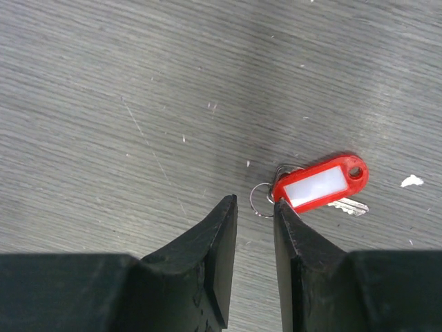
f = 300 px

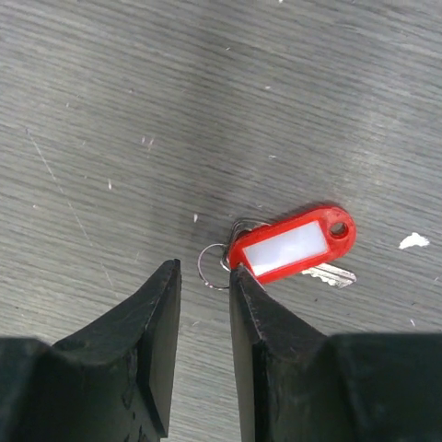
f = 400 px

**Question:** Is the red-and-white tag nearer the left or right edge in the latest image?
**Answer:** right

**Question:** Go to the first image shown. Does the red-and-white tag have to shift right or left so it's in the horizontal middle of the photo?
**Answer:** left

